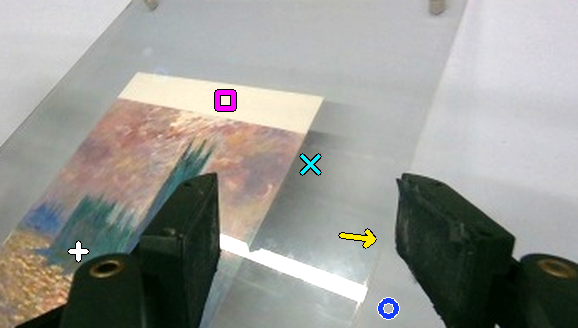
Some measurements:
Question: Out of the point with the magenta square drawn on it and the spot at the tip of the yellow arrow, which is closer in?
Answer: spot at the tip of the yellow arrow

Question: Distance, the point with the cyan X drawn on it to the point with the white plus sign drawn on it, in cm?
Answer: 11.9

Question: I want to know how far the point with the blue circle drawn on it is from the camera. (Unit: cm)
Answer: 15.1

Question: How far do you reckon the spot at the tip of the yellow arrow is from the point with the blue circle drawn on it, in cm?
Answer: 3.0

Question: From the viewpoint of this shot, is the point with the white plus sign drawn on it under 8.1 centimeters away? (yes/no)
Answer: No

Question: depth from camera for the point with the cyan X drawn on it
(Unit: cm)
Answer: 19.2

